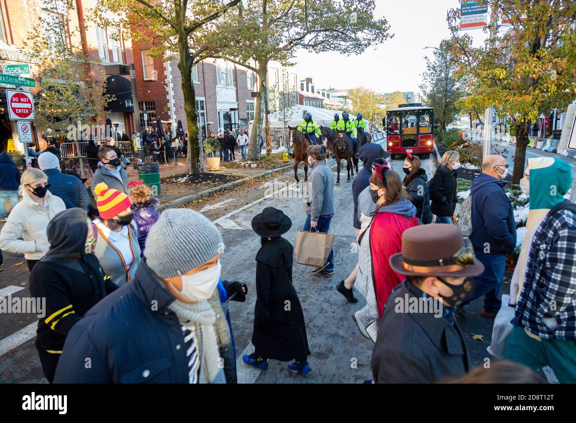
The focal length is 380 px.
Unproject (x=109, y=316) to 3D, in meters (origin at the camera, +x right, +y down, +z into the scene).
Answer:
(-0.74, 0.44, 1.59)

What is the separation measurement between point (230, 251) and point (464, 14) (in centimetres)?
770

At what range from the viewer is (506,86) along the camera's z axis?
8344mm

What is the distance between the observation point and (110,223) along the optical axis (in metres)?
3.57

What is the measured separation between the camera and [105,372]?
1.55m

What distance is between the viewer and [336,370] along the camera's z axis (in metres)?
3.81

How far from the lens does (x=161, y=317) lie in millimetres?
1691

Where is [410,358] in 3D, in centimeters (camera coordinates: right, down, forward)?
(54, 66, 170)

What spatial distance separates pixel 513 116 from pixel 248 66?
15.2 m

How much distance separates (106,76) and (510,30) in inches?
847

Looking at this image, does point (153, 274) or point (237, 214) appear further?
point (237, 214)

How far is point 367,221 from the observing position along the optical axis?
163 inches

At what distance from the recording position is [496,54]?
8.75 meters

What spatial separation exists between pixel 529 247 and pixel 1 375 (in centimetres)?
496

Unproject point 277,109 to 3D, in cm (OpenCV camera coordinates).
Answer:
(-92, -865, 3216)

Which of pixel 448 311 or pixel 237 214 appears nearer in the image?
pixel 448 311

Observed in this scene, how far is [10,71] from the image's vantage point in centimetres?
911

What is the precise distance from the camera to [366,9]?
69.6ft

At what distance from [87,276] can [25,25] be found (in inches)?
738

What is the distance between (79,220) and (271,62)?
46.5 m

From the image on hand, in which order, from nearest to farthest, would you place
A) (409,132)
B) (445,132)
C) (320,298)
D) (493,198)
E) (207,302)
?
1. (207,302)
2. (493,198)
3. (320,298)
4. (409,132)
5. (445,132)

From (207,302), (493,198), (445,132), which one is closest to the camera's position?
(207,302)
